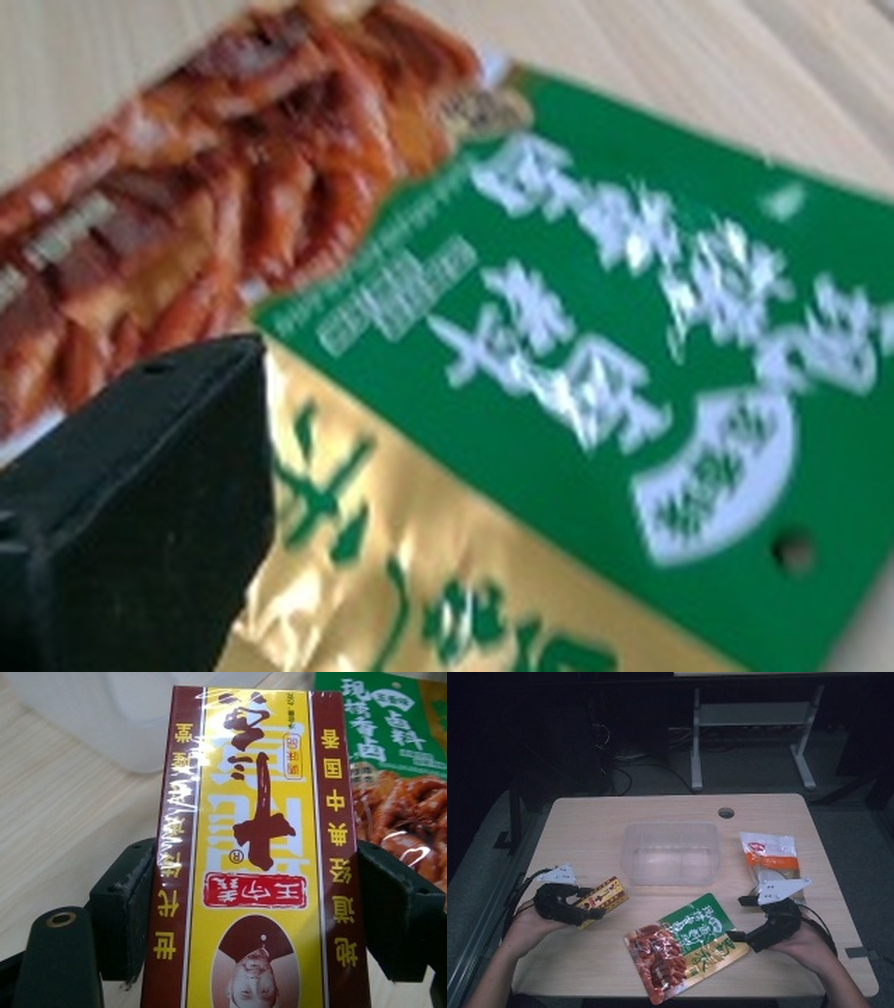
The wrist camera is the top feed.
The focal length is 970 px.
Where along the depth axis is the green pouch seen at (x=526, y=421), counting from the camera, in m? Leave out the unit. 0.188
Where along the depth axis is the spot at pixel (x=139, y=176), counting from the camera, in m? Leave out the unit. 0.248
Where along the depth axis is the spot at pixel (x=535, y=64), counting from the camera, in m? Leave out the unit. 0.264
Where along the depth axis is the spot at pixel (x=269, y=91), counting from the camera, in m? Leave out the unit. 0.258
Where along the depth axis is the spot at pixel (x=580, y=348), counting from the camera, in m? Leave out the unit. 0.194
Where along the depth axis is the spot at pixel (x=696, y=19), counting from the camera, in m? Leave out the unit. 0.262
